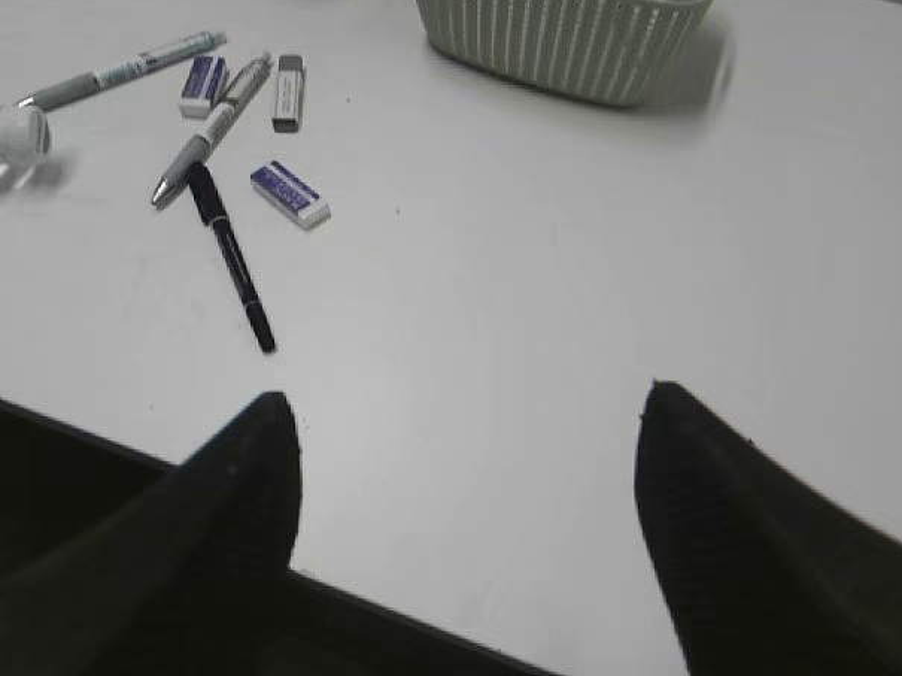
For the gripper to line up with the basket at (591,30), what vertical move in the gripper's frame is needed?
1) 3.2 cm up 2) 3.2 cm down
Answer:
1
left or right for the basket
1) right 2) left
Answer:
1
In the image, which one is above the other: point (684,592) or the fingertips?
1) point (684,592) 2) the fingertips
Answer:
2
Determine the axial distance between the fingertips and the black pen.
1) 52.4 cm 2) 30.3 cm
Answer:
2
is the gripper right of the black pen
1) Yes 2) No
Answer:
1
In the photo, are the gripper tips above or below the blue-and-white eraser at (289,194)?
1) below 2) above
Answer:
1
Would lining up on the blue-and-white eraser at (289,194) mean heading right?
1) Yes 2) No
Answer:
2
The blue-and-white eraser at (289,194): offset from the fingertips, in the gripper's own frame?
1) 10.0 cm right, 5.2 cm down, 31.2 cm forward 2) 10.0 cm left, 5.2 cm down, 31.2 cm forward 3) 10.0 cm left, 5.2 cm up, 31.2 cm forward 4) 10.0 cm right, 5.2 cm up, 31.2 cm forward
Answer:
2
